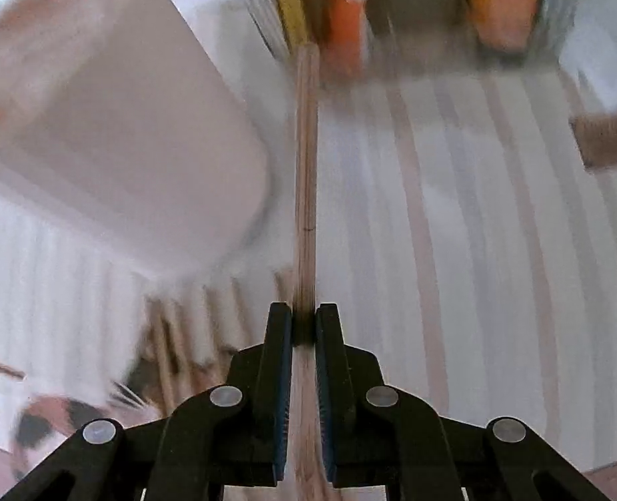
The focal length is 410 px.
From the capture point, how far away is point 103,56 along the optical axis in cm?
13.8

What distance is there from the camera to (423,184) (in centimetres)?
30.0

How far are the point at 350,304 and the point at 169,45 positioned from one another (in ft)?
0.674

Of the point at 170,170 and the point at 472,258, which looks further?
the point at 472,258

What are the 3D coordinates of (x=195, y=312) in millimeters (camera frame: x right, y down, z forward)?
(-88, 50, 312)

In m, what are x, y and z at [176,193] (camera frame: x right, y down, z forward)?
(-0.077, -0.032, 0.228)

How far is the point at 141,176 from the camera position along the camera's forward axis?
195mm

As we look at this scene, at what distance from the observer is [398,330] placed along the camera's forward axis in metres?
0.280

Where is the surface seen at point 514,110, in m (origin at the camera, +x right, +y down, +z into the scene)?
(0.173, -0.112, 0.298)

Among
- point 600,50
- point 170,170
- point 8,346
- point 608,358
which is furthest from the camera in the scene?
point 8,346

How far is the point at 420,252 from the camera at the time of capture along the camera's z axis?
0.289 meters

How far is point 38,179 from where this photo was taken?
0.494 ft

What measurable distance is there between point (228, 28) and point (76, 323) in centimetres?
33.0

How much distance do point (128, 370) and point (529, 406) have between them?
312 mm

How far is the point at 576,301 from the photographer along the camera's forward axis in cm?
25.7

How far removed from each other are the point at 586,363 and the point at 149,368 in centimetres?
33.8

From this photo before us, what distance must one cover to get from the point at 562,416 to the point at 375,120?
27.6 centimetres

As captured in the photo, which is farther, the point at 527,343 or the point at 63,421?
the point at 63,421

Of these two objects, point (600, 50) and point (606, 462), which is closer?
point (606, 462)

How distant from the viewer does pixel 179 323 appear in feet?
1.022

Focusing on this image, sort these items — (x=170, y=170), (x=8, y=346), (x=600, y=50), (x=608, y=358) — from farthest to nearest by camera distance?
(x=8, y=346) > (x=600, y=50) > (x=608, y=358) > (x=170, y=170)

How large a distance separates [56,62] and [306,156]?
116 millimetres

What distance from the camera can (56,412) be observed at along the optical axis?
0.314 m
